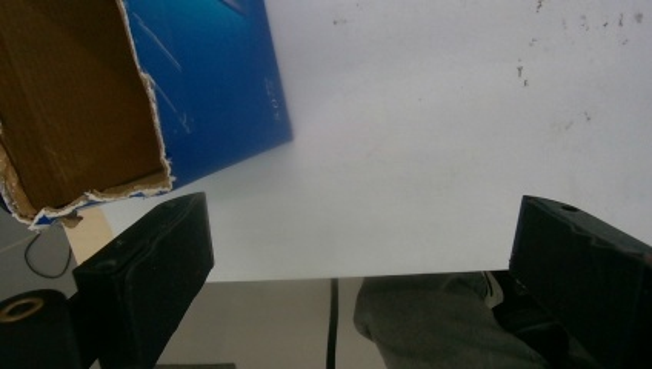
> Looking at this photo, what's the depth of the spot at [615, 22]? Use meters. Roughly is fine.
0.23 meters
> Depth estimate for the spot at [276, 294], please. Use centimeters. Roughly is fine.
112 centimeters
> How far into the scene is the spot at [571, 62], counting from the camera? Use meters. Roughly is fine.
0.24 meters
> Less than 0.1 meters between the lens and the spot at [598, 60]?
No
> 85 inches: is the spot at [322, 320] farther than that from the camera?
No
